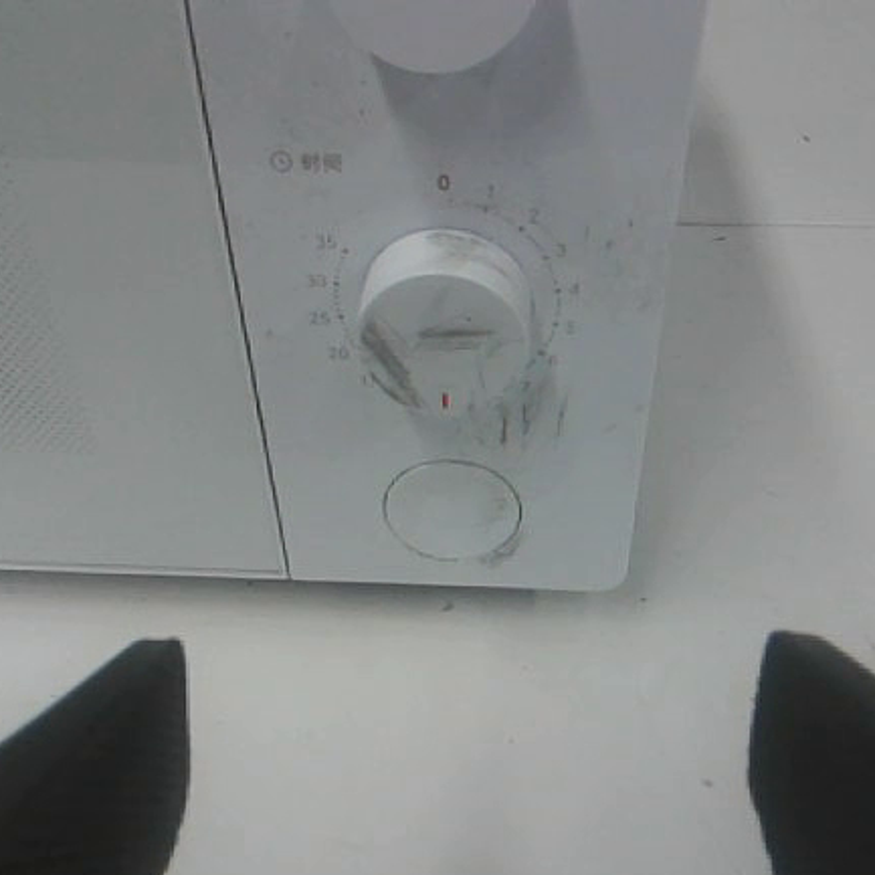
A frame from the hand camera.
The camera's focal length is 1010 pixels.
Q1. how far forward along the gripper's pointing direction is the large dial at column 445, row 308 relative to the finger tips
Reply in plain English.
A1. The forward distance from the fingertips along the approach axis to the large dial at column 445, row 308 is 9.5cm.

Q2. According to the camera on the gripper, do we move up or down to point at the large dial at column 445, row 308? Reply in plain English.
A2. For pointing at the large dial at column 445, row 308, the required shift in the wrist image is up.

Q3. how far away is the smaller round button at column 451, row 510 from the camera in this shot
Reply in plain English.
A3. Along the camera's viewing axis, the smaller round button at column 451, row 510 is 25.8cm out.

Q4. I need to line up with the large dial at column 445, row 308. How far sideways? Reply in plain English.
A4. Taken left-right from the claw, the large dial at column 445, row 308 is located 0.3cm to the left.

